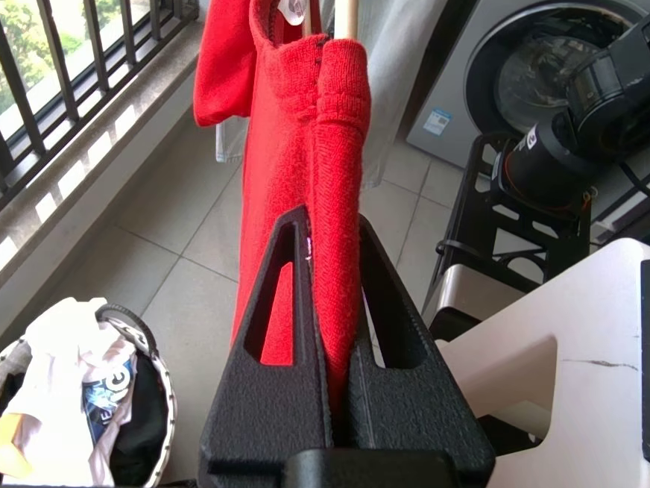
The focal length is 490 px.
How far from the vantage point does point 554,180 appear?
552mm

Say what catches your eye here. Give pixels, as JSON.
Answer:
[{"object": "red cloth", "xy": [283, 154]}, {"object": "washing machine", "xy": [516, 57]}]

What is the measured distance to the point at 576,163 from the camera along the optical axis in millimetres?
521

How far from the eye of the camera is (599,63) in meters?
0.465

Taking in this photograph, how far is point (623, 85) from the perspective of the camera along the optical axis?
439mm

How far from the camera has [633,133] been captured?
469 mm

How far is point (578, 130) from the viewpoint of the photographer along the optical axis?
0.491m
